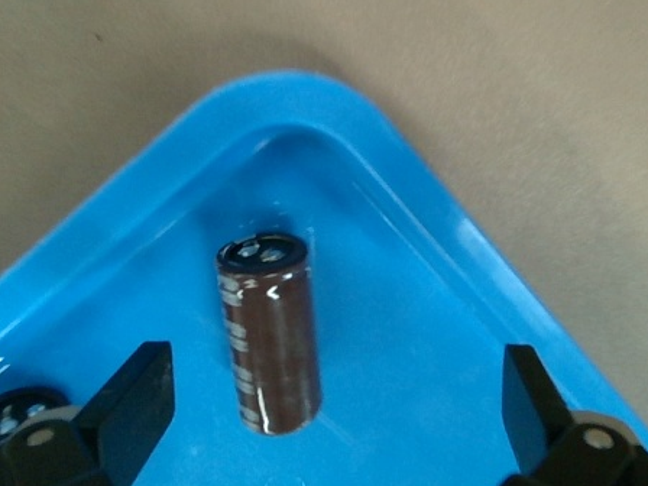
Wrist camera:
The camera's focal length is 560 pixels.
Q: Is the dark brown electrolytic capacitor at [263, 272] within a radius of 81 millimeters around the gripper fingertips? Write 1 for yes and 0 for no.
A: 1
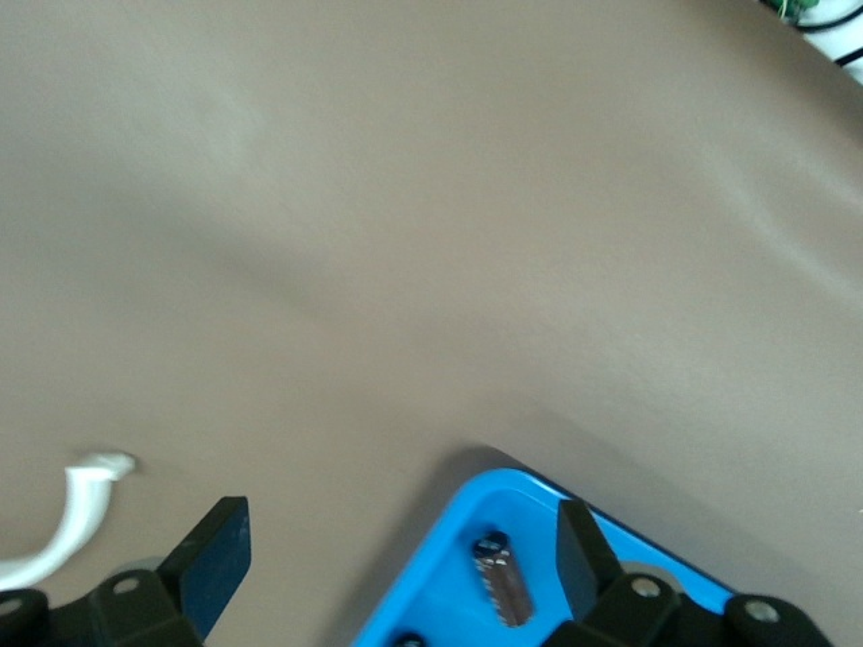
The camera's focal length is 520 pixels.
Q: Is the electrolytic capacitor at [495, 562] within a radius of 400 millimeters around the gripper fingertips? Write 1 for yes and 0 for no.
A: 1
